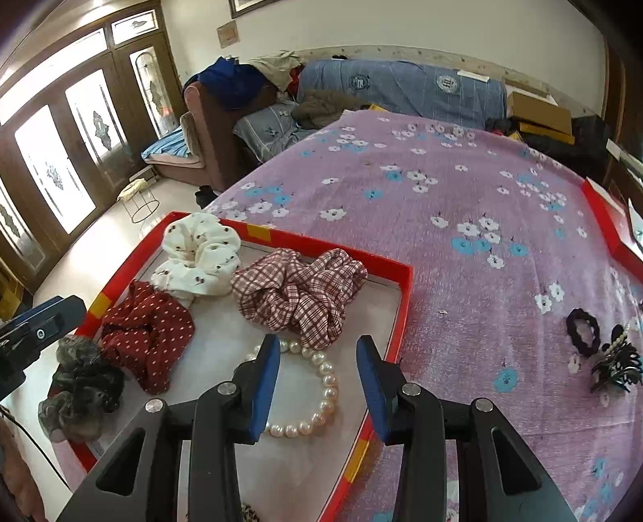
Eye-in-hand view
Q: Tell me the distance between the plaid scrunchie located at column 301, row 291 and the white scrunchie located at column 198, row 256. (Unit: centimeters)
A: 10cm
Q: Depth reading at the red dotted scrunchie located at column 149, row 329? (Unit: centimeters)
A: 15cm
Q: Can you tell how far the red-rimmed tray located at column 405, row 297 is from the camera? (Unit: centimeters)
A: 17cm
